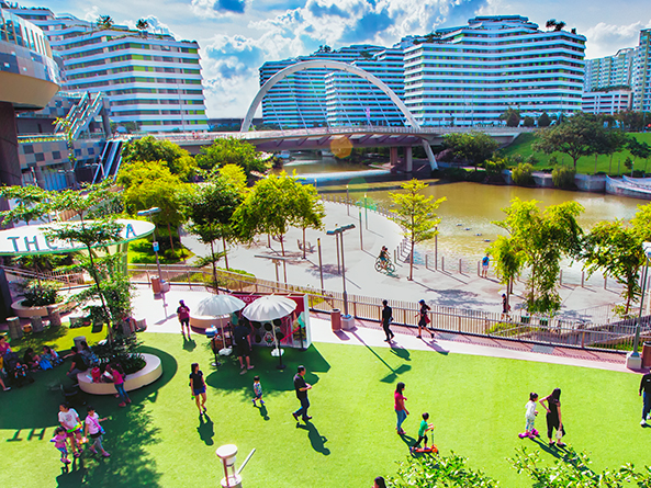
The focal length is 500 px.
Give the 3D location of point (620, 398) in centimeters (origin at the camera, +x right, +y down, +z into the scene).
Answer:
(668, 353, 1008)

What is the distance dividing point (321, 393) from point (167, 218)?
19.8m

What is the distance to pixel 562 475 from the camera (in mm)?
4389

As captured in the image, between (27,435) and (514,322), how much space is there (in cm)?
1199

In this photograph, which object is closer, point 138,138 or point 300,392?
point 300,392

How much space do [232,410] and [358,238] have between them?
20.8 m

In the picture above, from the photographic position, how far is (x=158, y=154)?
53888mm

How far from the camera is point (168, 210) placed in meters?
29.3

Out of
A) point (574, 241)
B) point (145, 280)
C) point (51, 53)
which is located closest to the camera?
point (574, 241)

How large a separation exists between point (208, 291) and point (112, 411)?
8613 millimetres

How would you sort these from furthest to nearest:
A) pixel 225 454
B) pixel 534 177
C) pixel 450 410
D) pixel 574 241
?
pixel 534 177, pixel 574 241, pixel 450 410, pixel 225 454

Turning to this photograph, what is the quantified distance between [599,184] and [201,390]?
5943 cm

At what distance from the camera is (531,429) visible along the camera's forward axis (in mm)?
9124

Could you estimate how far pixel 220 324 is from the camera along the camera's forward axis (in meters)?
16.7

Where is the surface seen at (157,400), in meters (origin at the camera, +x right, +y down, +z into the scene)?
(-3.71, 3.66, 12.66)

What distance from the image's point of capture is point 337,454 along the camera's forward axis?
9.60 metres

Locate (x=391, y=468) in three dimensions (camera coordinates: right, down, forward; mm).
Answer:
(1268, 4130, 9033)

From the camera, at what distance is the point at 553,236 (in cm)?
1515

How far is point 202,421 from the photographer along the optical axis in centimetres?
1141

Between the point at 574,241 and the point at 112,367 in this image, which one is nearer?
the point at 112,367

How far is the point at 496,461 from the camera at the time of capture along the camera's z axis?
28.7ft

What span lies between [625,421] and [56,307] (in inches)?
689

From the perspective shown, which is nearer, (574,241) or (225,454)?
(225,454)
